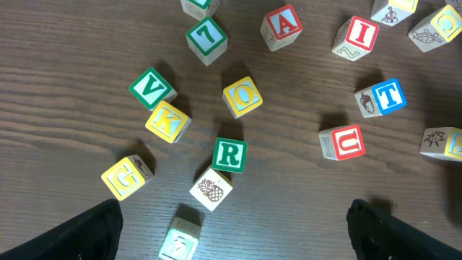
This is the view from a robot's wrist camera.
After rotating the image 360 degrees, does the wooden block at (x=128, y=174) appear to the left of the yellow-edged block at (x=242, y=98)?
yes
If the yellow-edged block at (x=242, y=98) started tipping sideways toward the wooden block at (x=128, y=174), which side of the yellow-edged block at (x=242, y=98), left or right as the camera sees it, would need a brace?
left
